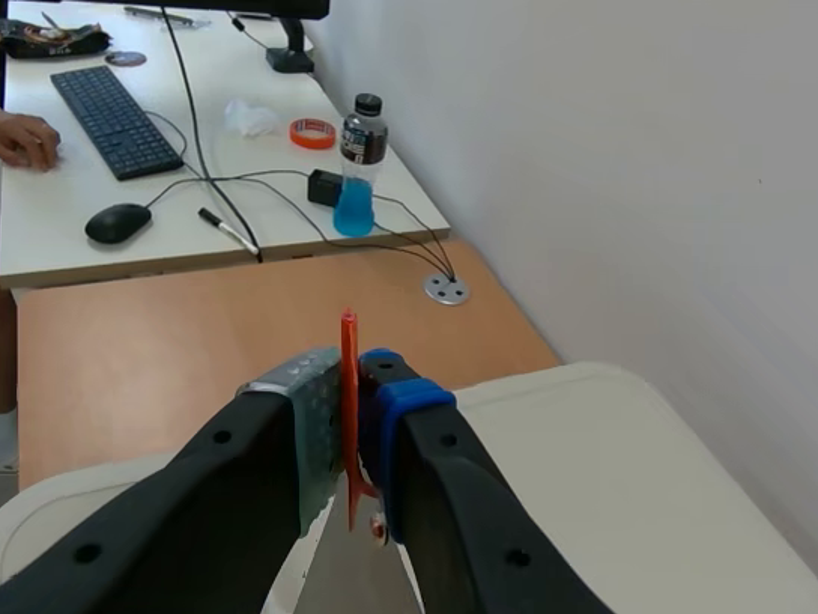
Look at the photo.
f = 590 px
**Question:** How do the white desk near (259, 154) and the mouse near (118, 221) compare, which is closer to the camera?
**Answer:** the mouse

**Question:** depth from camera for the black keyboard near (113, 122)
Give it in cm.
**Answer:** 106.7 cm

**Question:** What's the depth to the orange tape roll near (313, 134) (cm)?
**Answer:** 117.0 cm

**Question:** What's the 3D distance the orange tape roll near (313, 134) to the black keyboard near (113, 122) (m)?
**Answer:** 0.366 m

